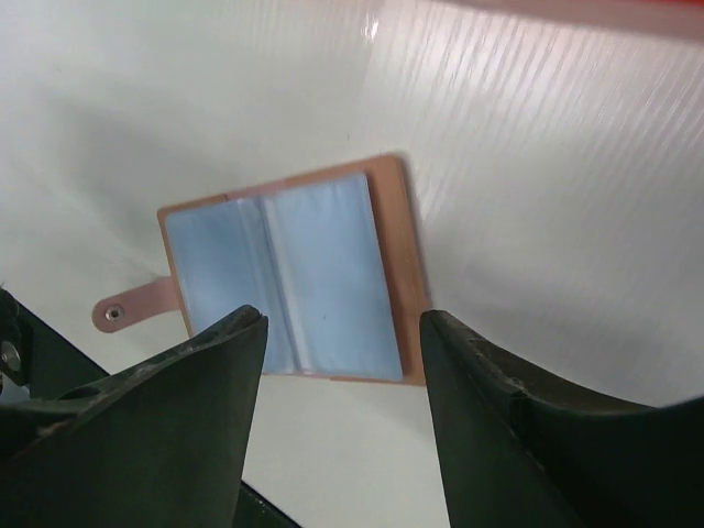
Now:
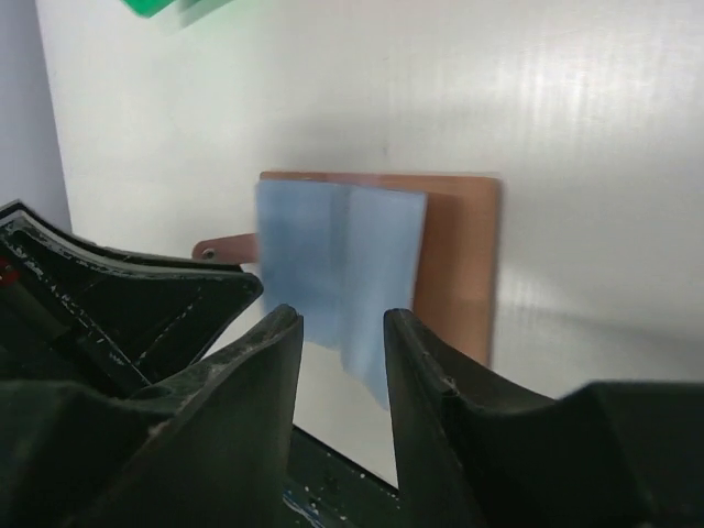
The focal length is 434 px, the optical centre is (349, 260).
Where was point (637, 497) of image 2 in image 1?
on the gripper
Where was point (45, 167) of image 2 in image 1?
out of view
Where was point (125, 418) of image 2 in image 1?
on the gripper
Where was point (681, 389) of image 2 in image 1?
on the gripper
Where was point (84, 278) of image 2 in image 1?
moved
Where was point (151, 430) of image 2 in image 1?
on the gripper
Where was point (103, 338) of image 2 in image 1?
moved
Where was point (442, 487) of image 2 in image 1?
on the gripper
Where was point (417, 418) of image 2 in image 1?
on the gripper
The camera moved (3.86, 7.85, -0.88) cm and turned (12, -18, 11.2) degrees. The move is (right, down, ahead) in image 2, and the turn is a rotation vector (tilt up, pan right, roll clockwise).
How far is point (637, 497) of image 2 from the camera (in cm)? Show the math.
Same point in image 1: it moves with the camera, so can't triangulate
Estimated depth ≈ 2.8 cm
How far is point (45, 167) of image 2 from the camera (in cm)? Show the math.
Same point in image 1: out of view, so can't triangulate
Estimated depth ≈ 64.6 cm
